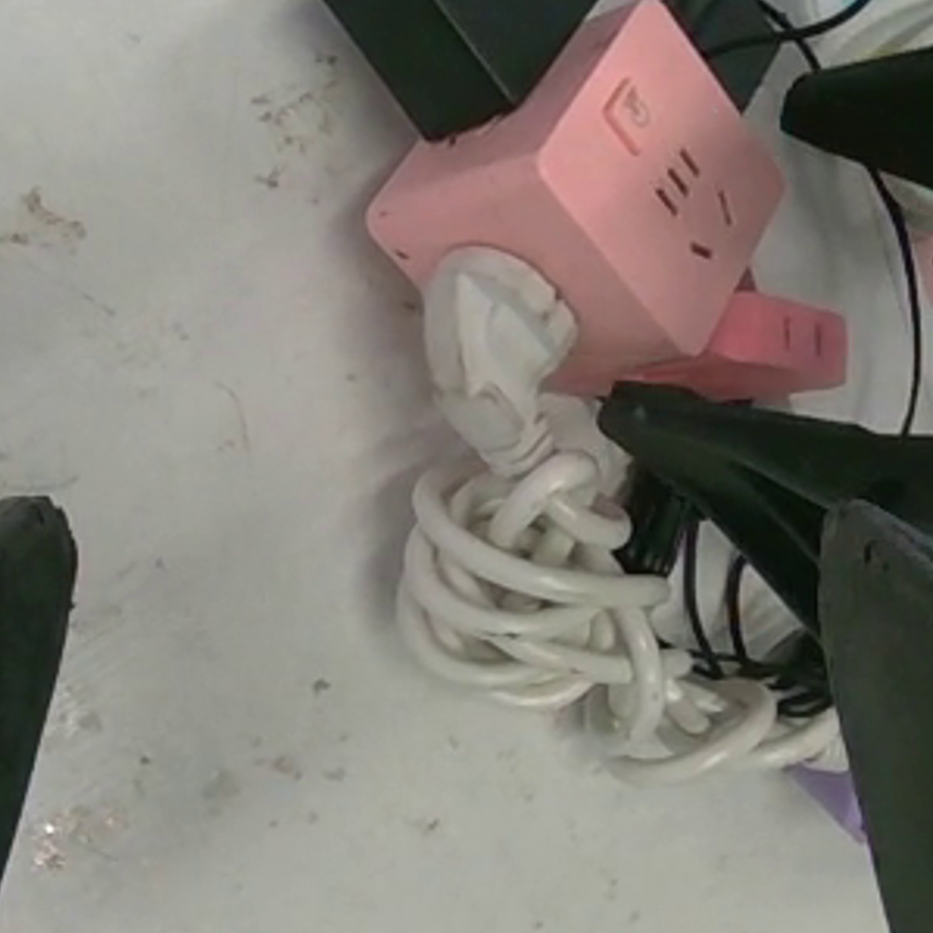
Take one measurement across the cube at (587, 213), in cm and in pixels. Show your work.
Actual size ≈ 6.5 cm
Edges: (510, 112), (698, 357)
Apparent size = √((698 − 510)² + (357 − 112)²) = 309 px
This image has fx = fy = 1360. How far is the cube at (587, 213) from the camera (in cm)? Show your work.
Depth = focal length × actual size / apparent size = 1360 × 6.5 / 309 = 28.6 cm
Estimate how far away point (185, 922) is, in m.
0.313
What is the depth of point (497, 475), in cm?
31.2
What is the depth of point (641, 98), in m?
0.286
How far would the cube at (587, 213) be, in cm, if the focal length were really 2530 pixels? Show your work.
Depth = focal length × actual size / apparent size = 2530 × 6.5 / 309 = 53.2 cm
